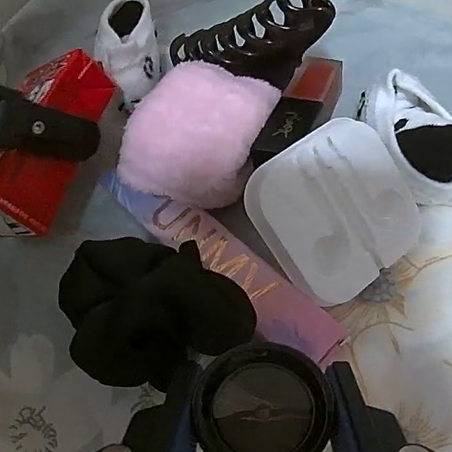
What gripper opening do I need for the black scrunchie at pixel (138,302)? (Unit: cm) Just about 5.0 cm.
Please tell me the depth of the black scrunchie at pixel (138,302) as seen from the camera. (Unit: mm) I'd estimate 138 mm.
